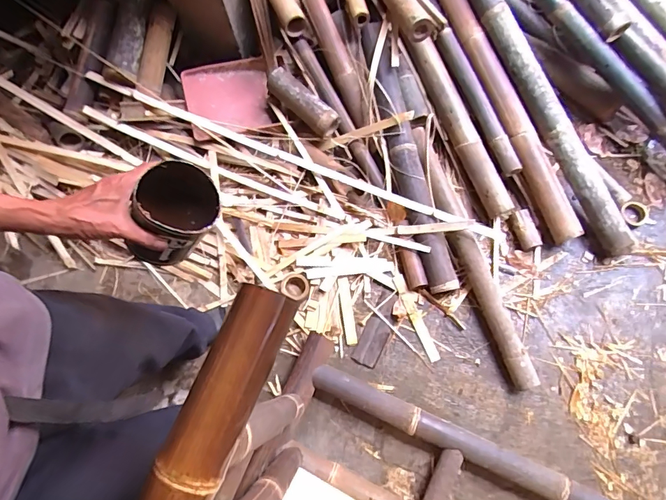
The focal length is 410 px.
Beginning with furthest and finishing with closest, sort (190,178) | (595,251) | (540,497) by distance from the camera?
1. (595,251)
2. (540,497)
3. (190,178)

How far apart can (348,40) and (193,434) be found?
1.341 metres

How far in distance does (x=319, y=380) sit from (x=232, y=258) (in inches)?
18.36

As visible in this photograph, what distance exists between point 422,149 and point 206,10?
0.808 metres

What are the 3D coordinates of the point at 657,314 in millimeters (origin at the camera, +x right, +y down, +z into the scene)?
(952, 189, 1207)

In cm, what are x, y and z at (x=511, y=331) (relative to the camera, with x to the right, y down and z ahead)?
(50.1, 22.9, 115.7)

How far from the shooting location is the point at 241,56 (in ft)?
4.779

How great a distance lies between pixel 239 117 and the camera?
1446 mm

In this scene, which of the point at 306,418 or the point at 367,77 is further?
the point at 367,77

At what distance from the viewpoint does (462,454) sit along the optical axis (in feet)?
3.541

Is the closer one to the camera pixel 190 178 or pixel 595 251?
pixel 190 178

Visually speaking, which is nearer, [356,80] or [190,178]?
[190,178]

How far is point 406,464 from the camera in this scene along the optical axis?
3.680 feet

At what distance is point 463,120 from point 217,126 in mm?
796

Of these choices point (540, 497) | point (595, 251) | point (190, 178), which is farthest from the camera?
point (595, 251)

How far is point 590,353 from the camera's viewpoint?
1.189m

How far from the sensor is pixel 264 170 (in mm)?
1358

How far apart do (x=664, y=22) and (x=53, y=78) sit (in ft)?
6.801

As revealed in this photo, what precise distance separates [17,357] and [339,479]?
0.886 metres

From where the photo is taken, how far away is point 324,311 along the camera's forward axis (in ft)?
4.061

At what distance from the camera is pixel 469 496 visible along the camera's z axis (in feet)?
3.679

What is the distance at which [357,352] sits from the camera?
122.2 cm

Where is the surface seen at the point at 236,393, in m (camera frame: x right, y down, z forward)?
(-0.111, 0.165, 0.474)
